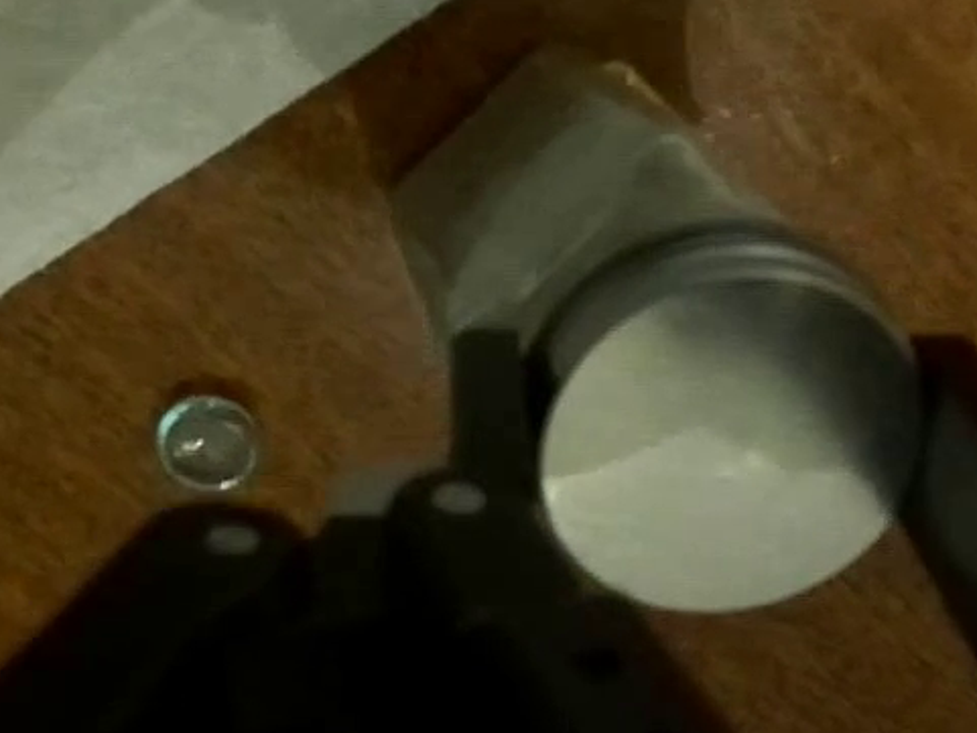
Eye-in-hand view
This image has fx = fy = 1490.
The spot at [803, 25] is 0 centimetres above the tabletop.
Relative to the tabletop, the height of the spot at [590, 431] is 11 centimetres.
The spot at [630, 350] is 11 centimetres above the tabletop.
